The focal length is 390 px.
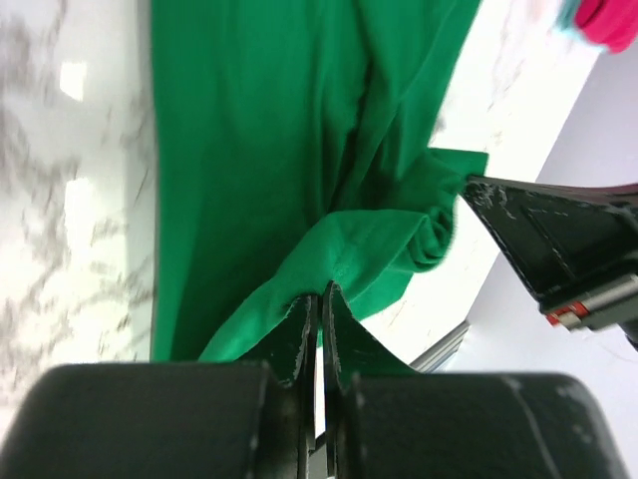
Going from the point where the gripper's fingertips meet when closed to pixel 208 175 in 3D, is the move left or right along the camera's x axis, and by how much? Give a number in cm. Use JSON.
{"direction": "left", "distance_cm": 5.0}

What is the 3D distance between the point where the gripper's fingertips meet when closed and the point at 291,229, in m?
0.083

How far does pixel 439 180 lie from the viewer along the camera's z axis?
0.782 ft

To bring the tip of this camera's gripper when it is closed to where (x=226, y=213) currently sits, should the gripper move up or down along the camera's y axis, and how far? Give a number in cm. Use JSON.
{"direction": "up", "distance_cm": 3.2}

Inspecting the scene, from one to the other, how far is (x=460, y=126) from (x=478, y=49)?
63 millimetres

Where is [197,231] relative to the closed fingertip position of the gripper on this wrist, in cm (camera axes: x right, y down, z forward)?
(-5.8, -2.3, 3.5)

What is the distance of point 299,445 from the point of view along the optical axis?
6.3cm

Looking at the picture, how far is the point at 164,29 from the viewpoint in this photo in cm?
13.5

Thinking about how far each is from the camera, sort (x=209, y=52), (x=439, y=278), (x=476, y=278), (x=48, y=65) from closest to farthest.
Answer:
(x=48, y=65)
(x=209, y=52)
(x=439, y=278)
(x=476, y=278)

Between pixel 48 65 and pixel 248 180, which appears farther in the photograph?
pixel 248 180

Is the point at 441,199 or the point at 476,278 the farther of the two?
the point at 476,278

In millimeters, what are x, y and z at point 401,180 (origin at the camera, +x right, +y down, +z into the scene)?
(50, -40, 259)

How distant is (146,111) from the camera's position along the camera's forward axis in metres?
0.146

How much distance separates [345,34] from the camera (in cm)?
19.8

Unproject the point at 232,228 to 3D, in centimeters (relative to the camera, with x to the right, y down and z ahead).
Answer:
(-4.7, -0.7, 19.8)

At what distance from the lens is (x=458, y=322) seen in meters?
0.745

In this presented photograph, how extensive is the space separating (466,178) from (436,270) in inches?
10.54

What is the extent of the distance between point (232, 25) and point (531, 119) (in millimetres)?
436

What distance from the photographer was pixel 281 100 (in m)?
0.187

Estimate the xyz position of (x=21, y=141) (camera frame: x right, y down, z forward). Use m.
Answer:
(-0.097, -0.032, 0.123)

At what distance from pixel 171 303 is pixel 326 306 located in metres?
0.111

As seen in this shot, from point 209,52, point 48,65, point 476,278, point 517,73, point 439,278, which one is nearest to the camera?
point 48,65

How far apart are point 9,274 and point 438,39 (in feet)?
0.837

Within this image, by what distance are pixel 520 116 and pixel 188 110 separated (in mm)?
404

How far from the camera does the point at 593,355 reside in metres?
0.683

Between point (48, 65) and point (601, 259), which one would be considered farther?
point (601, 259)

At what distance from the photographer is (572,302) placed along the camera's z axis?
0.212 m
